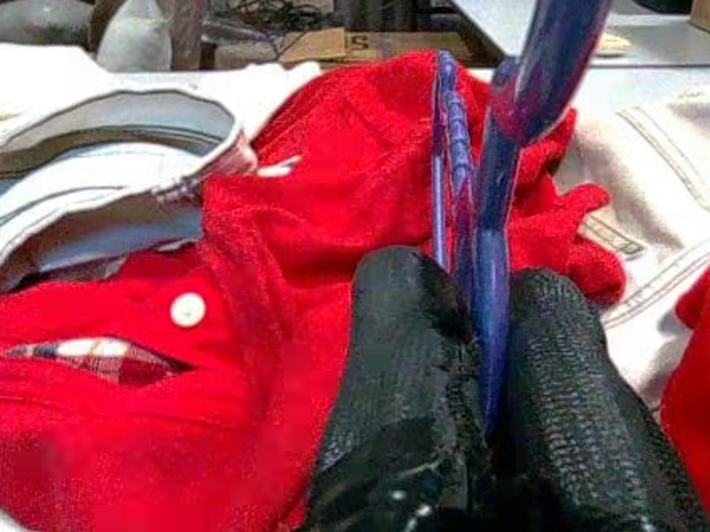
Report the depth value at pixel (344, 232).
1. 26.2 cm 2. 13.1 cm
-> 1
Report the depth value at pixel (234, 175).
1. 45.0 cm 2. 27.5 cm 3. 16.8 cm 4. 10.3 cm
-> 2
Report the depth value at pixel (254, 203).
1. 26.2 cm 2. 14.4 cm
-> 1
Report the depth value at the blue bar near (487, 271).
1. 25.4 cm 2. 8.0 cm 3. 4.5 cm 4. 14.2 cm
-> 2
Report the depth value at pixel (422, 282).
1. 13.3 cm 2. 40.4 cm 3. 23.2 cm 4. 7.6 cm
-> 4
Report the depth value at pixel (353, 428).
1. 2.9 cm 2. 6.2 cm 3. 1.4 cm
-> 2
